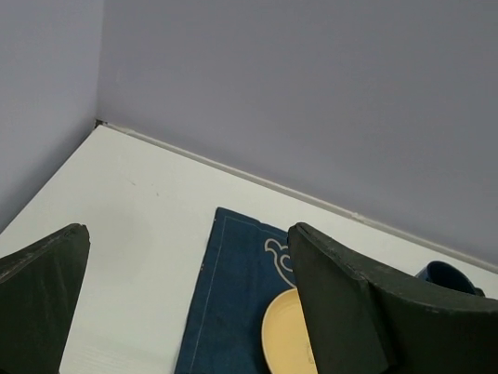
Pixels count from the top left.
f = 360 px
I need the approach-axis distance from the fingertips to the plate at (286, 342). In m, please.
0.076 m ahead.
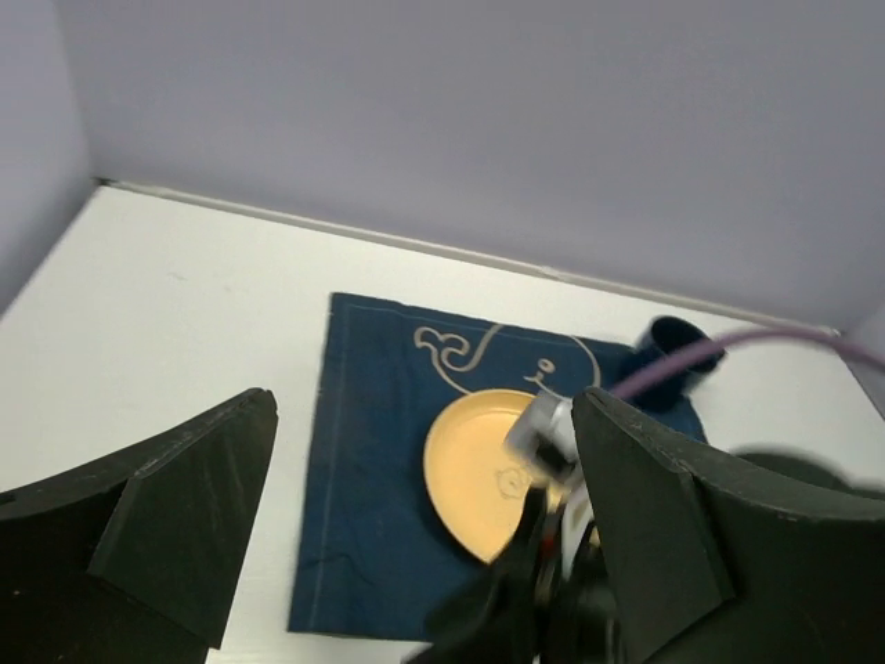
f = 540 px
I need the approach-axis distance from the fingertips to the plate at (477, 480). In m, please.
0.138 m ahead.
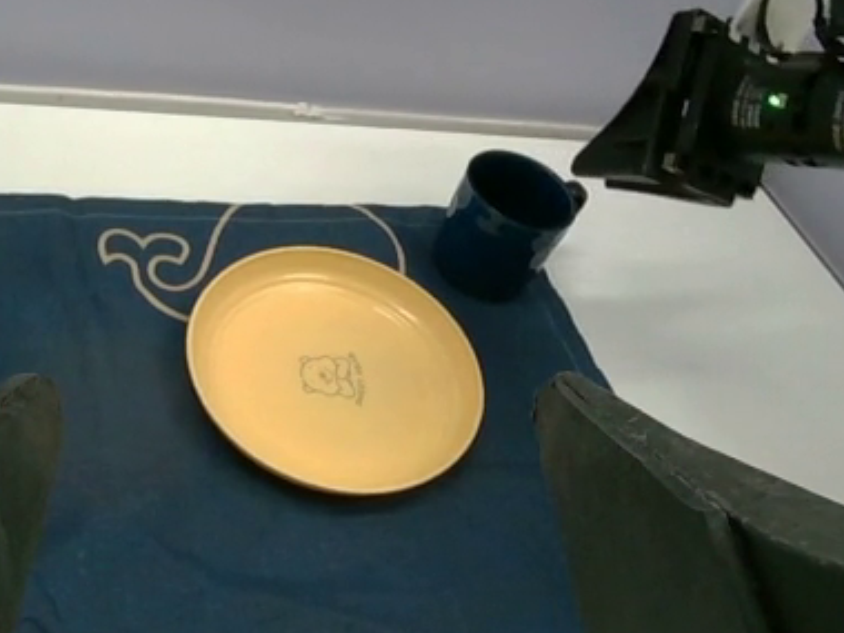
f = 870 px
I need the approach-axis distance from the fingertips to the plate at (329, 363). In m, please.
0.250 m ahead.
